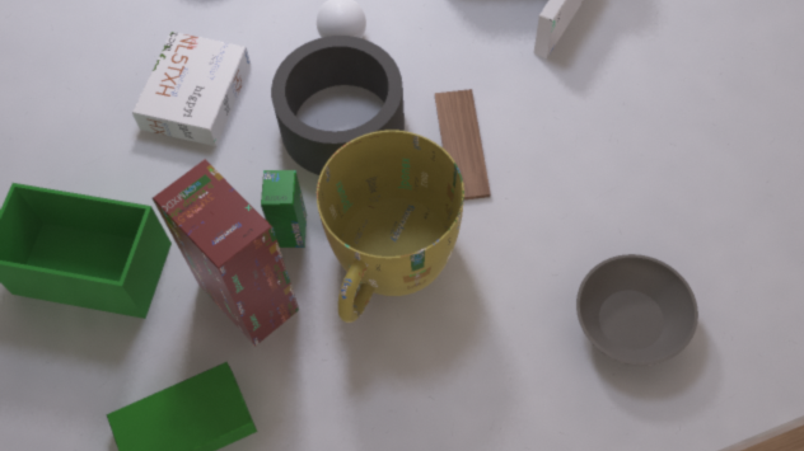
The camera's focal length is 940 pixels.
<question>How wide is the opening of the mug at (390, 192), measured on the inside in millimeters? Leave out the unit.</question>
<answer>94</answer>
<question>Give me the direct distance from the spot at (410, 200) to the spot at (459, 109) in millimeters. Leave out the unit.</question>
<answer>88</answer>
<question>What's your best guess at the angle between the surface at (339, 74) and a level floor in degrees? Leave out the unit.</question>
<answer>90</answer>
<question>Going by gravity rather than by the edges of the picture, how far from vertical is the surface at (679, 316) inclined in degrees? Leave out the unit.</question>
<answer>43</answer>
